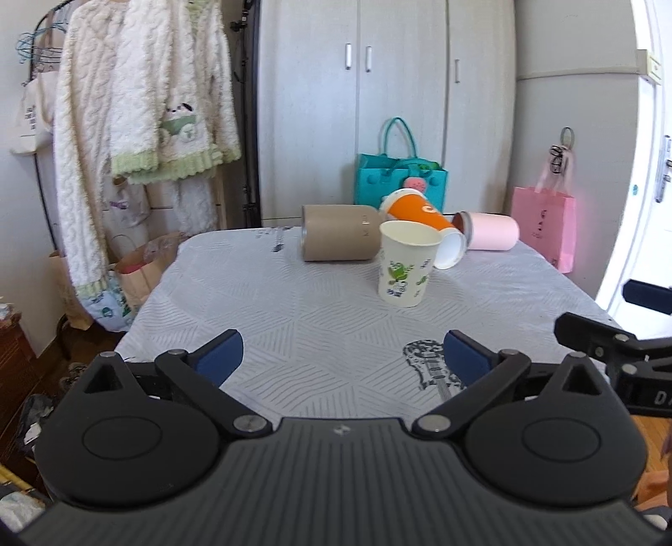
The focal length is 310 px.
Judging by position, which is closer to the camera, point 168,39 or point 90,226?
point 168,39

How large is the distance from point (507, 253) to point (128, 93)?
84.3cm

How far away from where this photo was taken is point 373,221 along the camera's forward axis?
16.05 inches

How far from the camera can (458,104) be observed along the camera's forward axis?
106.4 cm

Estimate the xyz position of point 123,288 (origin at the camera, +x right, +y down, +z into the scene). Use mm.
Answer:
(-761, 104, 908)

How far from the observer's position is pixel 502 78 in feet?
3.392

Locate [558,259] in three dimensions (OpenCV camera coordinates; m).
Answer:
(0.722, 0.000, 0.852)

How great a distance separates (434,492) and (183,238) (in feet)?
3.920

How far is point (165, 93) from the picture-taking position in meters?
0.581

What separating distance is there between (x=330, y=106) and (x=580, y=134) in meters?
0.894

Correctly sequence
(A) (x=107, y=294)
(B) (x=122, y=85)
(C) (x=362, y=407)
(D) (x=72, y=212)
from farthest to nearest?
(A) (x=107, y=294)
(D) (x=72, y=212)
(B) (x=122, y=85)
(C) (x=362, y=407)

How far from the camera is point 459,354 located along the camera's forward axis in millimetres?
123

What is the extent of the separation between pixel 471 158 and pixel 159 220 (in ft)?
4.452

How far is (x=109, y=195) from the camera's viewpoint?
100.6cm

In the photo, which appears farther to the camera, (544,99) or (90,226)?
(544,99)

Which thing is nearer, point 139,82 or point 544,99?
point 139,82

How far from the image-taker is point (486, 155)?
3.855 feet

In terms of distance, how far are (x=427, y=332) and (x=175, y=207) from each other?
1005 millimetres

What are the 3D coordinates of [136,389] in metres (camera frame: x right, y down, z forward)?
(-0.052, 0.033, 0.063)

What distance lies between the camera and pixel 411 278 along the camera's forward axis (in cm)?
32.1

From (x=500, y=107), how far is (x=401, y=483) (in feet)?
4.656

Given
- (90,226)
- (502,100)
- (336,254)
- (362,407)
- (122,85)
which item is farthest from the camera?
(502,100)

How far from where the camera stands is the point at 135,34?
453 mm
